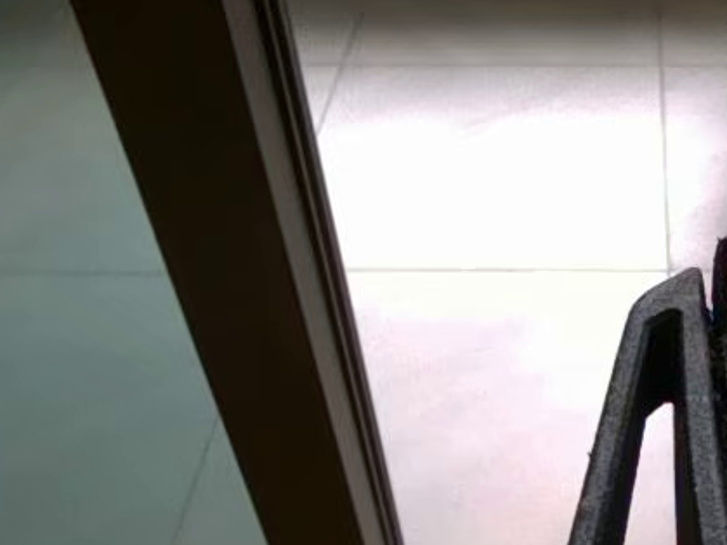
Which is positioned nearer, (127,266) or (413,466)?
(127,266)

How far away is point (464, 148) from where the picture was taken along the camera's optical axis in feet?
6.44

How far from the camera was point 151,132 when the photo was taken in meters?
0.72

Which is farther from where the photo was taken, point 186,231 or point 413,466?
point 413,466

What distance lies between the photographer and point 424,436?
1484 mm

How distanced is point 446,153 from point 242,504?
3.463 feet

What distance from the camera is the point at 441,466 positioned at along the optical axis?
4.734 feet

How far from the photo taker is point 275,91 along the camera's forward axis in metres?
0.73

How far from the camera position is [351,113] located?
2.08 metres

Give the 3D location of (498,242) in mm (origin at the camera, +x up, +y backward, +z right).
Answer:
(45, -1756, 210)

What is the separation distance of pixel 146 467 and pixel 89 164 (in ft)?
1.04

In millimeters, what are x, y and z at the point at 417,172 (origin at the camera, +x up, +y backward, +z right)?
(162, -1930, 95)

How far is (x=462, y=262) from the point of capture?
1733mm

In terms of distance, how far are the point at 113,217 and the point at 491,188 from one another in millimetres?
1105

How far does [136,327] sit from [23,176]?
0.14 metres

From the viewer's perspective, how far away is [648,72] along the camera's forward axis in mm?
2070

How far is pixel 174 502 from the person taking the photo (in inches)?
40.97

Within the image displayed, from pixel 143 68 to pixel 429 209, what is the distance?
1.17 metres

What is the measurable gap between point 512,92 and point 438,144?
19.9cm

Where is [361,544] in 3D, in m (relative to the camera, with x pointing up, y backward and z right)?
(-0.229, -0.960, -0.001)
